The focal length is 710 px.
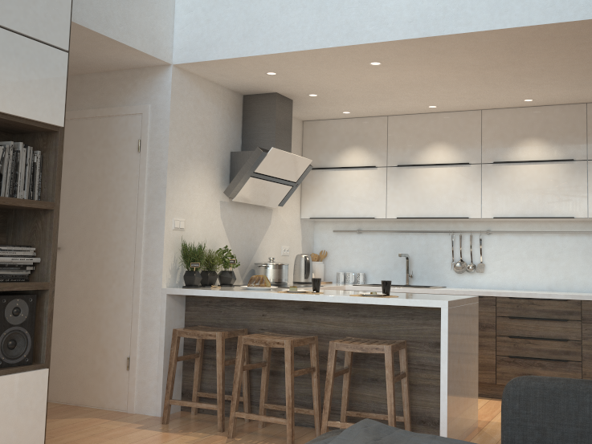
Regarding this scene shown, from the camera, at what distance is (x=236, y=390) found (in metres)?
4.29

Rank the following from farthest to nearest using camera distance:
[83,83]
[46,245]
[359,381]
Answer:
[83,83] > [359,381] > [46,245]

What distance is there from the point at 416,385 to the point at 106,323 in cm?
222

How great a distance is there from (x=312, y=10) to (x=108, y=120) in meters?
1.74

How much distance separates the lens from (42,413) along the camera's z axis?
11.6ft

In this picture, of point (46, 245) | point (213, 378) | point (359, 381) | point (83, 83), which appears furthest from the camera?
point (83, 83)

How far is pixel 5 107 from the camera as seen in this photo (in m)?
3.30

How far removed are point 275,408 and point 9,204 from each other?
6.81 feet

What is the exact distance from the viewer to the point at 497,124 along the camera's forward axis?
236 inches

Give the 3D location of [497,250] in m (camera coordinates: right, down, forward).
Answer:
(1.79, 0.25, 6.26)

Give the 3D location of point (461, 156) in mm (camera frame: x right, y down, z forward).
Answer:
(1442, -566, 6127)

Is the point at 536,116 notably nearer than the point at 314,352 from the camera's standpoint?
No

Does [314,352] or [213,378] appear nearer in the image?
[314,352]

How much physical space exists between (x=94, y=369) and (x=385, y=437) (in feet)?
10.3

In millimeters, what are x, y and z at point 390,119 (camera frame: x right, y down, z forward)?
(866, -939, 6441)

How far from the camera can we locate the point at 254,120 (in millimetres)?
5780

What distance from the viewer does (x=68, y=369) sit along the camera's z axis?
5.22 m

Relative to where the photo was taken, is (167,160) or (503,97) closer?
(167,160)

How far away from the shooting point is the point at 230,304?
193 inches

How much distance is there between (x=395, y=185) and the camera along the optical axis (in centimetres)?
639

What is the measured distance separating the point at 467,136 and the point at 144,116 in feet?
9.10

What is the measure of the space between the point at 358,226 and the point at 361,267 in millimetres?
395

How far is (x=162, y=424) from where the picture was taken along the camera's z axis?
463cm
